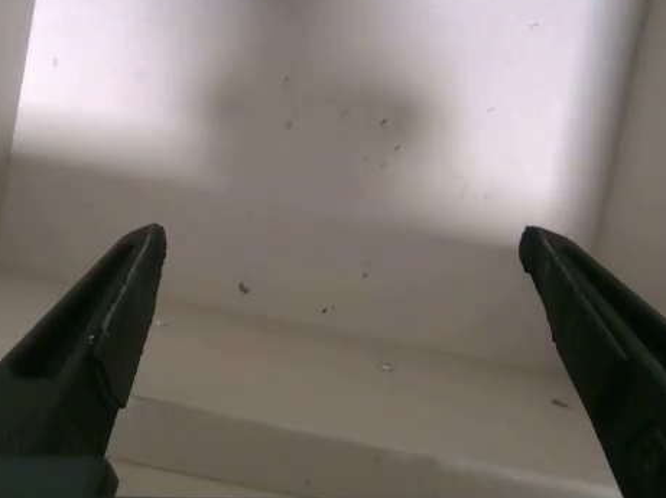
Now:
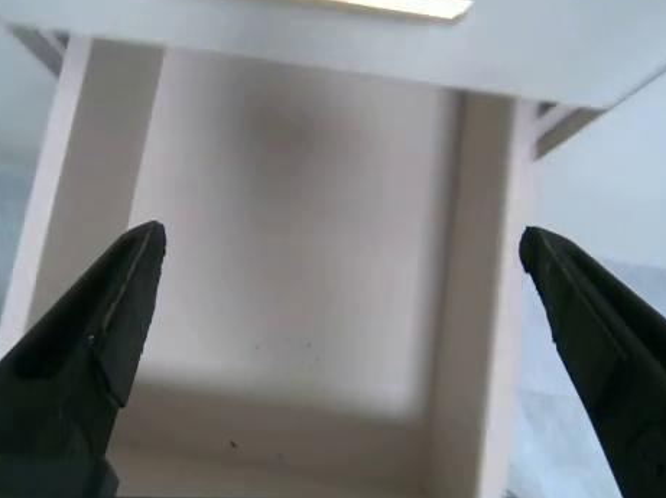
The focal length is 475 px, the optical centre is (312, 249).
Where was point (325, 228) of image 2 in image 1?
[372, 125]
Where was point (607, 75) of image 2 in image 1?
out of view
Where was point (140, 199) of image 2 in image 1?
[35, 59]
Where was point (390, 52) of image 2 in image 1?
out of view
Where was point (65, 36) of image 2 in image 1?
out of view
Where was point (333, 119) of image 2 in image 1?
out of view
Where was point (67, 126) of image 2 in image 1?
out of view
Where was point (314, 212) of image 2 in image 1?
[352, 95]
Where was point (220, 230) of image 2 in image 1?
[180, 121]
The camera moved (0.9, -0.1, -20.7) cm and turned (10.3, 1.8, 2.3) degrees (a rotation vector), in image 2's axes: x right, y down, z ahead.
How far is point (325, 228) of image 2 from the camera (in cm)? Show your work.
Same point in image 1: (372, 125)
Lens distortion: small
Corrected for the turn = (372, 125) rotated by (-10.3, -1.8, -2.3) degrees = (352, 211)
Parallax in x = 352 − 325 = 27 px
Pixels from centre = 352 − 312 = 40 px
Depth = (focal length × move right − pixels from centre × move ahead) ÷ parallax = (475 × 0.9 − 40 × (-20.7)) ÷ 27 = (427.5 − (-828)) ÷ 27 = 1255.5 ÷ 27 = 46.5 cm
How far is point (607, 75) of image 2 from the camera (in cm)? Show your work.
Same point in image 1: out of view, so can't triangulate
Estimated depth ≈ 30.2 cm
